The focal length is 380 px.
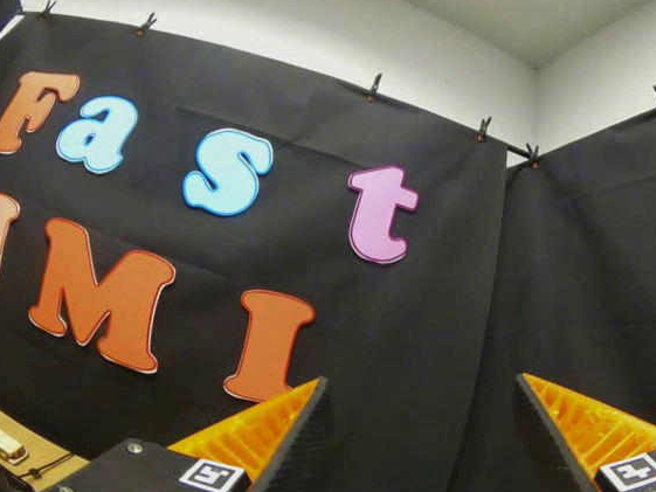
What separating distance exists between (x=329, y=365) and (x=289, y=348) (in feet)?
0.323

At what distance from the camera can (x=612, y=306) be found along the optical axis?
0.585 metres

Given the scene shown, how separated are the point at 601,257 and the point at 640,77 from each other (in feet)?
3.760

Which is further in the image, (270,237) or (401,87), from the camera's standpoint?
(401,87)

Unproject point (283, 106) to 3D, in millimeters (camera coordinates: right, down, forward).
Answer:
(-129, -396, 895)

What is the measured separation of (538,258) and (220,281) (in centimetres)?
76.3

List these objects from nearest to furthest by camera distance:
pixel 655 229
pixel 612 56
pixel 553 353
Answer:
pixel 655 229 → pixel 553 353 → pixel 612 56

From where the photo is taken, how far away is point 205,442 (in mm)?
100

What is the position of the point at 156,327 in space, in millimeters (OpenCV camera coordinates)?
(-383, 202, 740)

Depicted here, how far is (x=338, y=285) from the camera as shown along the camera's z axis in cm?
83.1

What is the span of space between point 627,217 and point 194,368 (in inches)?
39.69

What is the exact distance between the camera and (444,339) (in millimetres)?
851

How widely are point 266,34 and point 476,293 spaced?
5.224ft

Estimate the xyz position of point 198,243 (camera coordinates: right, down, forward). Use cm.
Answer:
(-28.2, -0.1, 77.4)

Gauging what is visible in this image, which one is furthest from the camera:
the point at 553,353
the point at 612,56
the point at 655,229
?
the point at 612,56

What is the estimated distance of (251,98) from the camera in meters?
0.882

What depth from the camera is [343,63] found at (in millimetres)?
1603

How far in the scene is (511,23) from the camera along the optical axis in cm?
160.9

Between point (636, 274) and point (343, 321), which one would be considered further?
point (343, 321)

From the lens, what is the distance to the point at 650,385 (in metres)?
0.439

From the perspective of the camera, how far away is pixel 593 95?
130.0 centimetres

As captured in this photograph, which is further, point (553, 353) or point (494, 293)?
point (494, 293)

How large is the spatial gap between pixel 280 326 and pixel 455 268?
45.7 cm
